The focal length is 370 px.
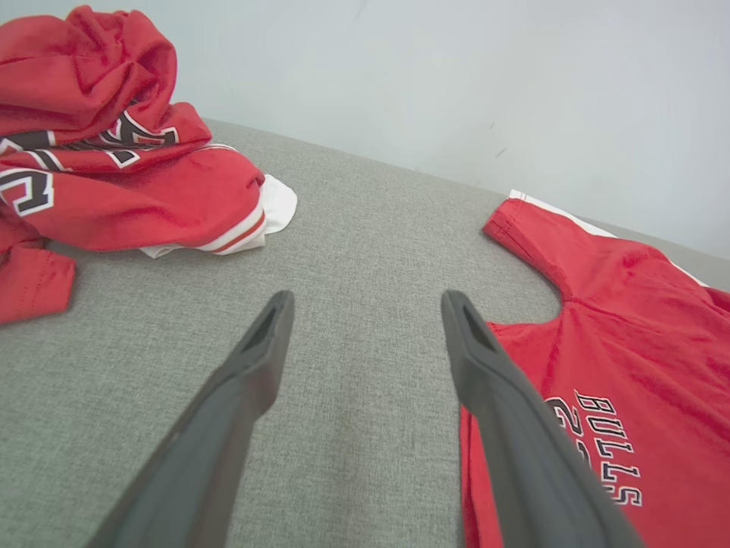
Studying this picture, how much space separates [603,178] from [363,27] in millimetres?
449

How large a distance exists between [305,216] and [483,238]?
5.91 inches

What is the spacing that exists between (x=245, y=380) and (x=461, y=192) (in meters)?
0.359

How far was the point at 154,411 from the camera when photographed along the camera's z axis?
15.8 cm

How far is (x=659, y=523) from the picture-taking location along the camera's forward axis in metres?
0.175

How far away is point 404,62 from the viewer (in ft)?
1.672

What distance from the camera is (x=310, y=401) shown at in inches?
6.97

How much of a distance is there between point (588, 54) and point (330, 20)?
35.7 centimetres

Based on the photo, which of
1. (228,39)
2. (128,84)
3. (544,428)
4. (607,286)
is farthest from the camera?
(228,39)

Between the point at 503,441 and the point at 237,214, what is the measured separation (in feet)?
0.589

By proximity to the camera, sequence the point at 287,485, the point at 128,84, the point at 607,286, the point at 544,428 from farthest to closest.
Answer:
the point at 607,286 → the point at 128,84 → the point at 287,485 → the point at 544,428

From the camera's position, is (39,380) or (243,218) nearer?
(39,380)

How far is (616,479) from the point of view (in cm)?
18.4

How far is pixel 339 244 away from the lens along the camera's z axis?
0.260 m

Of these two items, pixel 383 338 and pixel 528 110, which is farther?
pixel 528 110

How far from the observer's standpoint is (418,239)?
0.290 meters

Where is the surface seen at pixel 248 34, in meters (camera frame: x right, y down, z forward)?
(-0.163, -0.331, 0.493)

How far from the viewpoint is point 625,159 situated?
23.04 inches

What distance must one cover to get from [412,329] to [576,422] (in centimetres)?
9.8

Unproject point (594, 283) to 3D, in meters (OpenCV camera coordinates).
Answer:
(0.171, 0.007, 0.279)

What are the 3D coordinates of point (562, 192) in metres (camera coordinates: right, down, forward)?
(0.333, -0.139, 0.625)

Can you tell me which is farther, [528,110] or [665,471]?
[528,110]

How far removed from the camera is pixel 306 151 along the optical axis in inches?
14.97
